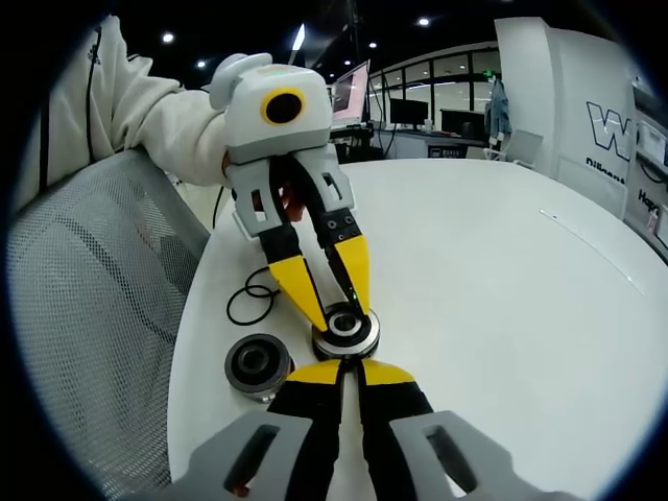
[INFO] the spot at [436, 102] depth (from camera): 119.5 in
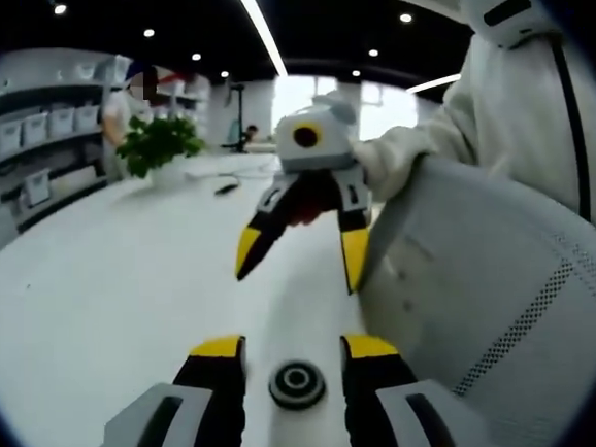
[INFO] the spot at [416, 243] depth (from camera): 9.6 in
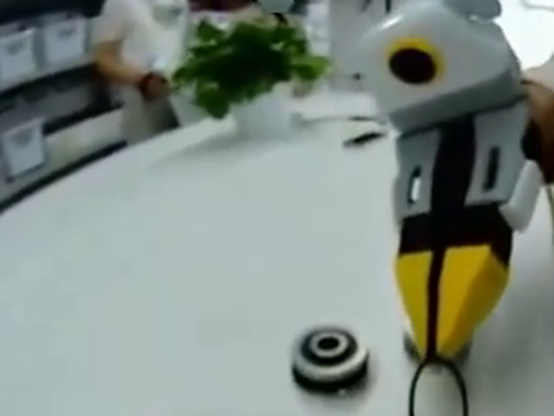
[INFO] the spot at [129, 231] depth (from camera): 18.8 in
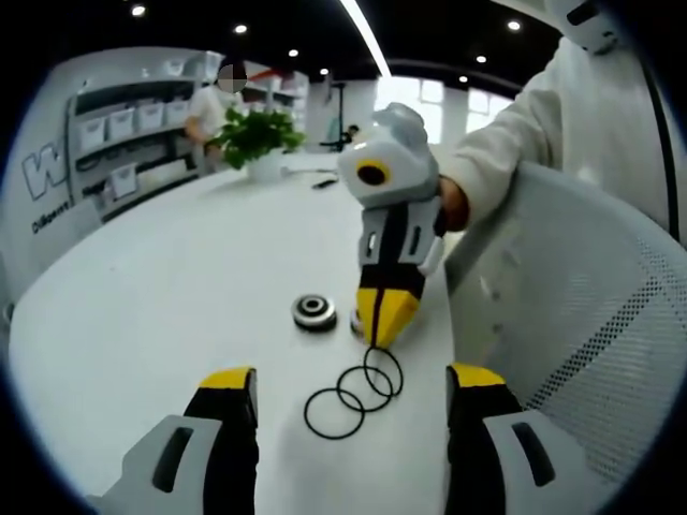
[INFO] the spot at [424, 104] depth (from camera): 148.3 in
